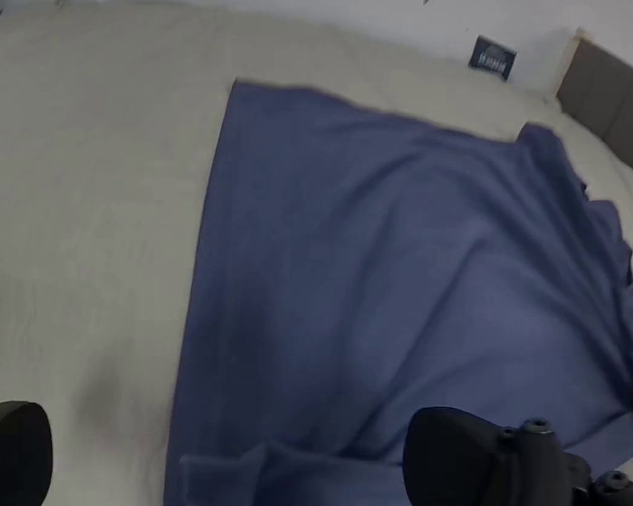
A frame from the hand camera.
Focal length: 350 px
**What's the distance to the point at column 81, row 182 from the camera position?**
It's 22.9cm away.

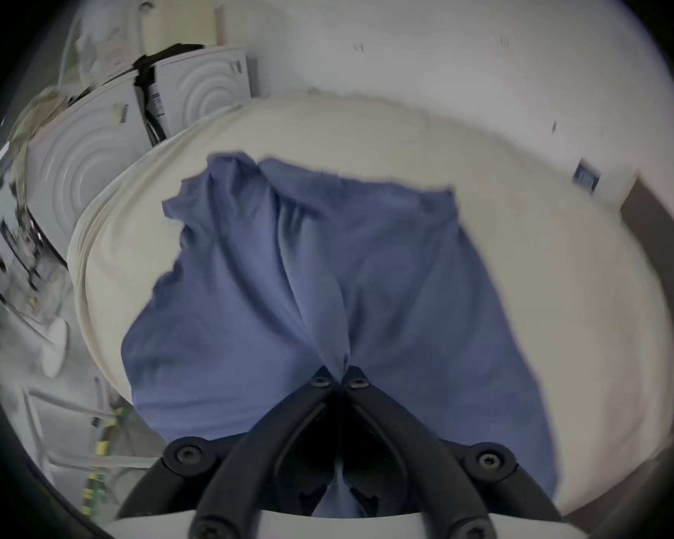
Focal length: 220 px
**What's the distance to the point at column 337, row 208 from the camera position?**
It's 23.1cm away.

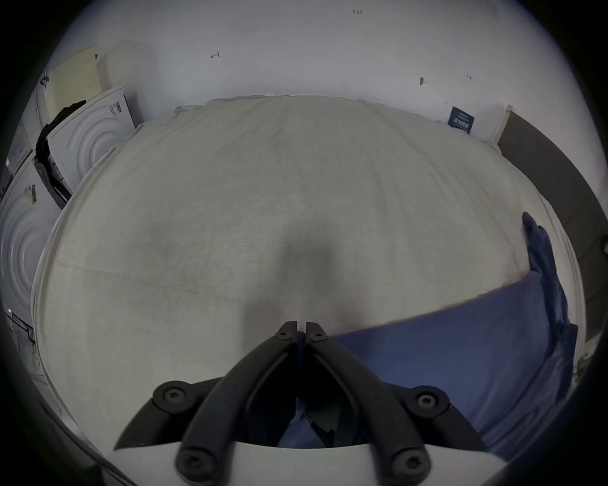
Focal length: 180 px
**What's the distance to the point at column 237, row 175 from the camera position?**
It's 20.6cm away.

